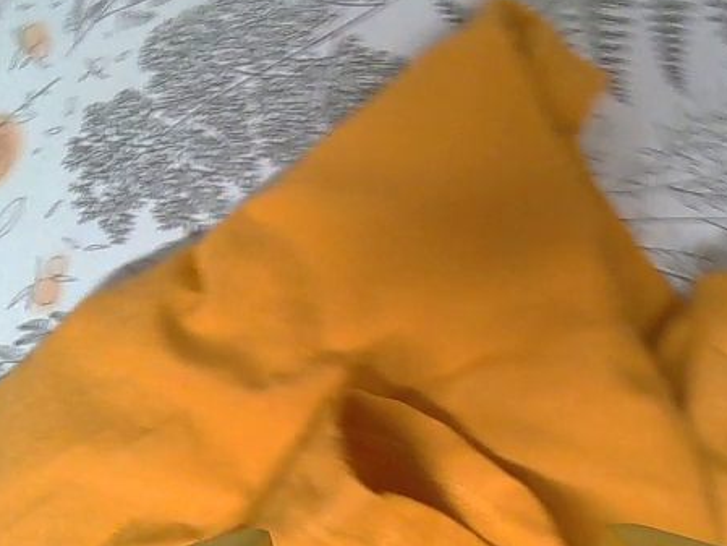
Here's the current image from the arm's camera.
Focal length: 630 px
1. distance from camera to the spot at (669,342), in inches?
about 6.8 in
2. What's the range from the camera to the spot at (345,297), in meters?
about 0.203 m
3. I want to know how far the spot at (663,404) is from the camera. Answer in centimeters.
about 16.1 cm
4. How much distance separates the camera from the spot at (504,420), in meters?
about 0.179 m
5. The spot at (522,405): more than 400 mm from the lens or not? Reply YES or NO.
NO
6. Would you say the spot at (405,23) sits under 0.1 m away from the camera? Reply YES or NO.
NO
